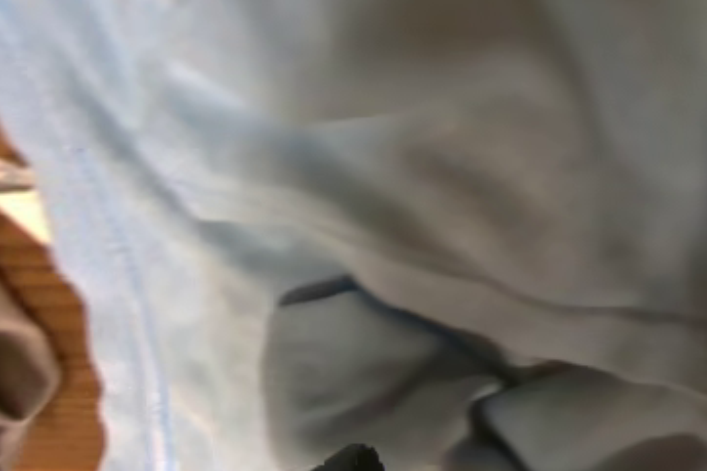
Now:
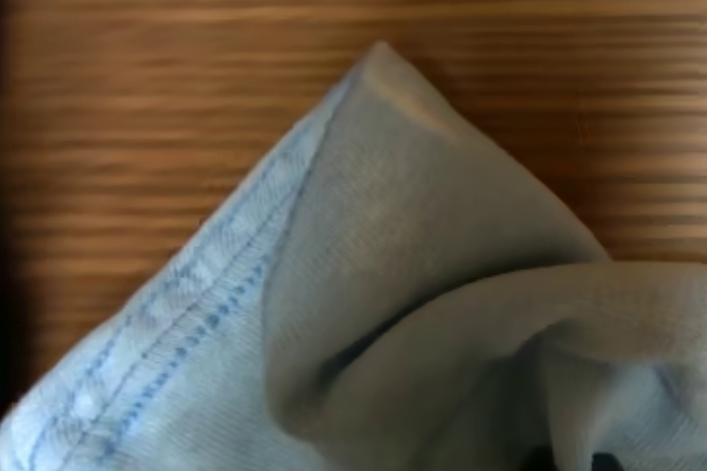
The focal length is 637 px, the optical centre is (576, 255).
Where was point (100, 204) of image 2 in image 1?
out of view
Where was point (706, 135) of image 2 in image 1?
out of view
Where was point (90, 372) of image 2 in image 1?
out of view
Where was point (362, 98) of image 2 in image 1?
out of view
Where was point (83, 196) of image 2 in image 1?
out of view
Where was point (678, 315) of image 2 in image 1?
out of view
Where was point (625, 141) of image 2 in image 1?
out of view
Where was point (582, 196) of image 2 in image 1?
out of view
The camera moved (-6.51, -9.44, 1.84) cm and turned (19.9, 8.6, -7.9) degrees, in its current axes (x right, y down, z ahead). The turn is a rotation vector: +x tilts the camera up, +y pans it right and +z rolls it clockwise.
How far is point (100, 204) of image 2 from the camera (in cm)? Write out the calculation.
Same point in image 1: out of view, so can't triangulate
Estimated depth: about 10.4 cm
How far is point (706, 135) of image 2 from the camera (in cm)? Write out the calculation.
Same point in image 1: out of view, so can't triangulate
Estimated depth: about 9.4 cm
